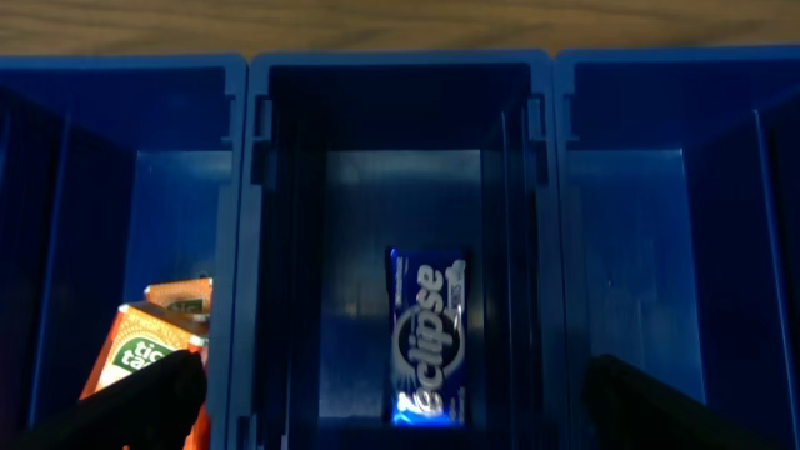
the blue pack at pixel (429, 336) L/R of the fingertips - right
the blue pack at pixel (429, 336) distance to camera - 172 millimeters
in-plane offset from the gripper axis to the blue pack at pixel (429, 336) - right by 12 millimeters and down by 48 millimeters
